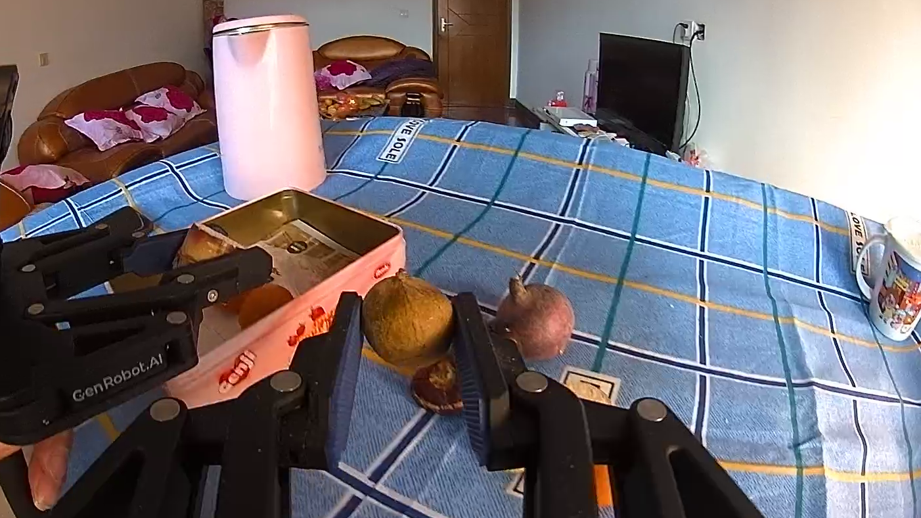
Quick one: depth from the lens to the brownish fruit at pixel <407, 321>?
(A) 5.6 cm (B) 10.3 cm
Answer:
B
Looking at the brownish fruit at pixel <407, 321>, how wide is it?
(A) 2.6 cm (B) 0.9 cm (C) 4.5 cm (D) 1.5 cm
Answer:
A
